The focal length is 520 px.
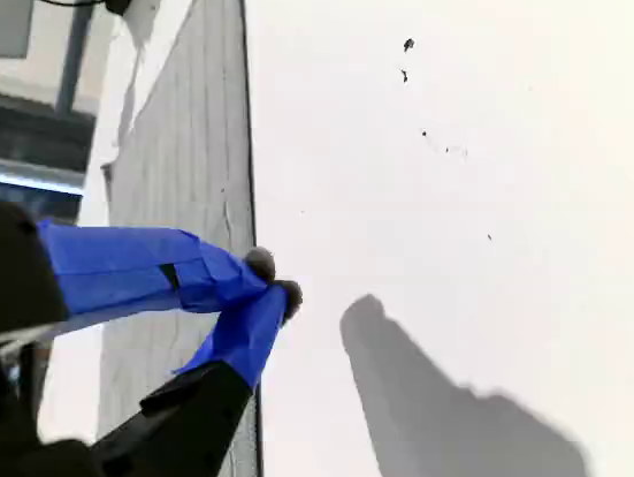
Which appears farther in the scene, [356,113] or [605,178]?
[356,113]

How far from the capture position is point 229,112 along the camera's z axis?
257 mm

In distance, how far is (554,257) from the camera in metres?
0.106

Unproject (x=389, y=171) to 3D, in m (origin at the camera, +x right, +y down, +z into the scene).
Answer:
(0.021, -0.019, 0.149)

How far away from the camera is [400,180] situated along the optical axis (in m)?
0.145

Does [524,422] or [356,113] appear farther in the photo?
[356,113]

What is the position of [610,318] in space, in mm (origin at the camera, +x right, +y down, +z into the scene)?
(54, 15, 96)

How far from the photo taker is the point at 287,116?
0.202m

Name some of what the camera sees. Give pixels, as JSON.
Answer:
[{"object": "towel", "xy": [173, 135]}]

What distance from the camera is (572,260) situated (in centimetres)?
10.3

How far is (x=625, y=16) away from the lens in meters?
0.099

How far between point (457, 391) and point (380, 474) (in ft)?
0.118

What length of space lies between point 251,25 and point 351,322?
0.155 meters

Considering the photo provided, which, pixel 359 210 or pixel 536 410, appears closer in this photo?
pixel 536 410

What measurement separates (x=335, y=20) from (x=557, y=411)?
0.463 feet

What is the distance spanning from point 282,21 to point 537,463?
0.184m

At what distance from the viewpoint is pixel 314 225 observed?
178 millimetres

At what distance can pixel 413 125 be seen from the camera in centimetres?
14.3
